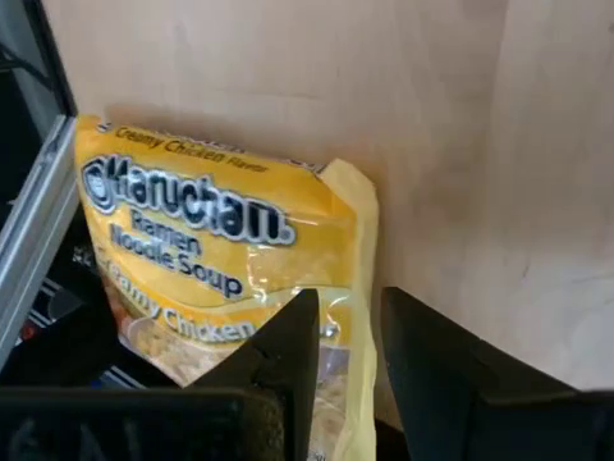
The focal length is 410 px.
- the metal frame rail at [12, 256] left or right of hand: Left
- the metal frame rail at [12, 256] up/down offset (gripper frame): Down by 24 millimetres
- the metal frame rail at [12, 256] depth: 196 millimetres
